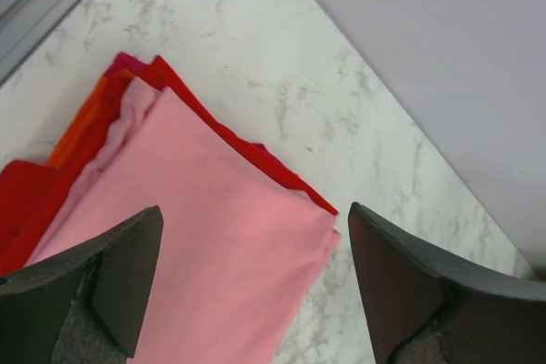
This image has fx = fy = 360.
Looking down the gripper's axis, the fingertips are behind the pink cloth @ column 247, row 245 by 2.4in.
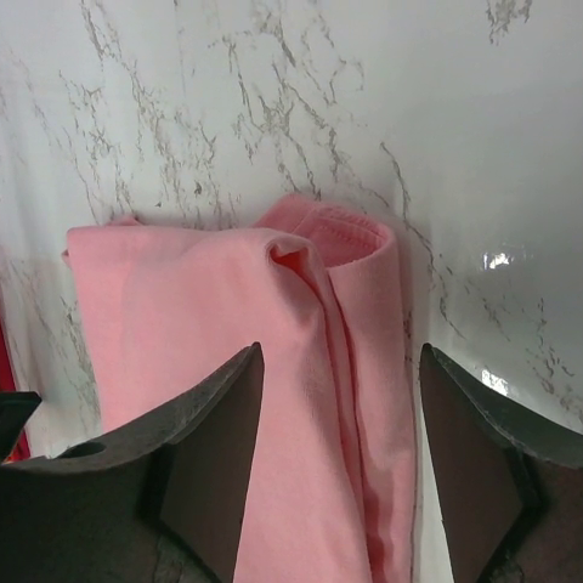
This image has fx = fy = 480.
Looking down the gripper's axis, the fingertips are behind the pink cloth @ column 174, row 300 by 2.2in.
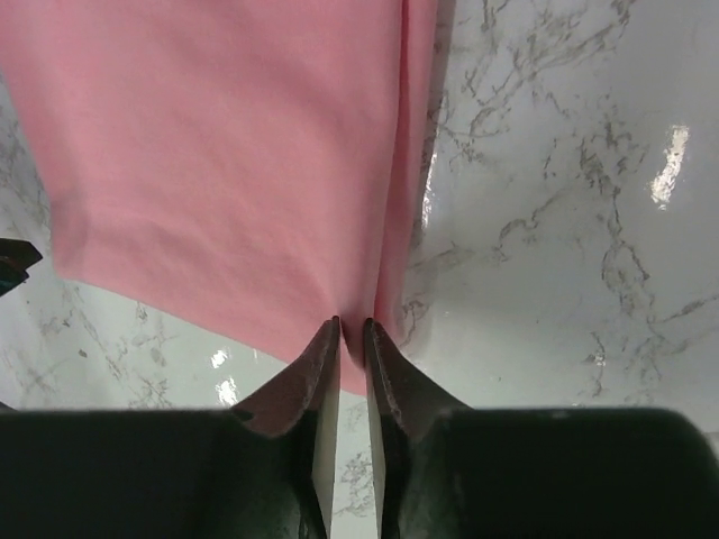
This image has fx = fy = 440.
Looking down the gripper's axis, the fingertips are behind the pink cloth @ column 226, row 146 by 2.2in.
